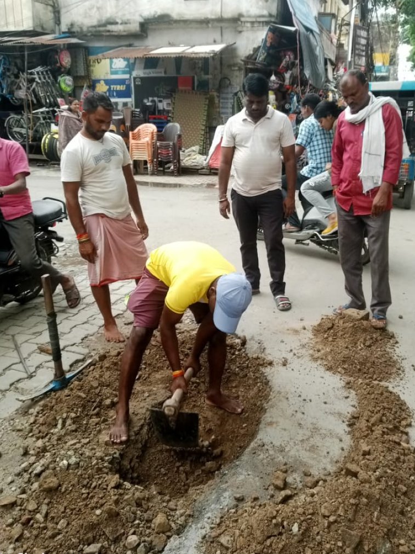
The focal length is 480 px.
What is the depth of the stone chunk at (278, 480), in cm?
229.5
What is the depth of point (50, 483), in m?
2.238
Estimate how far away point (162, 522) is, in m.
2.049
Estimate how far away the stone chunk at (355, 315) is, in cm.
387.7
